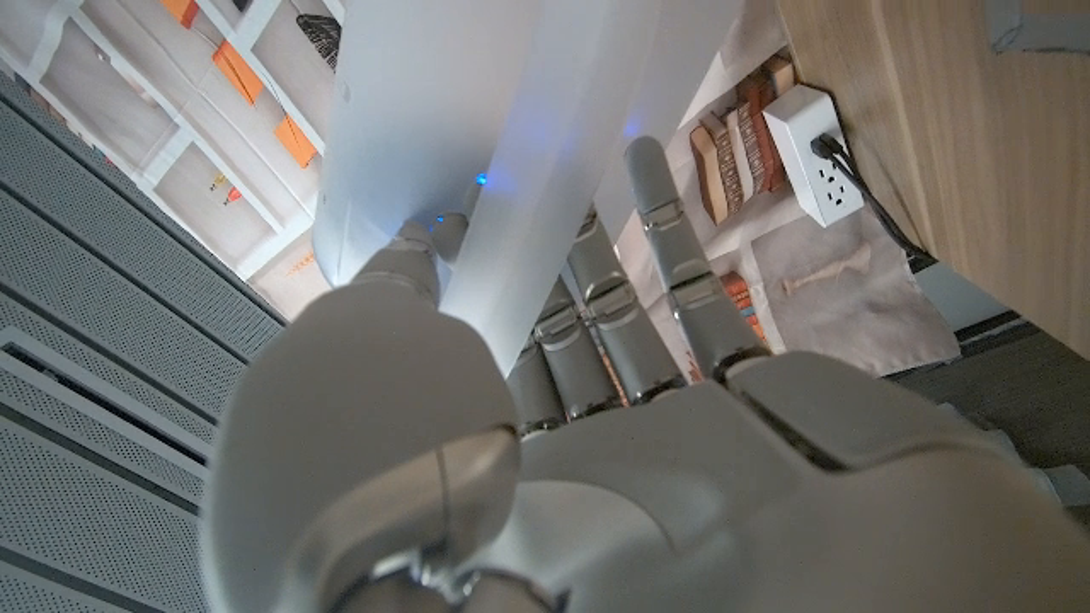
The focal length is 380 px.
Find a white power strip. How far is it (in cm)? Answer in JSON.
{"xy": [814, 157], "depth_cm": 42.0}
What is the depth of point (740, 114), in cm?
45.5
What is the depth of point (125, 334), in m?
1.058
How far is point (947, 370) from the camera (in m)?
1.355
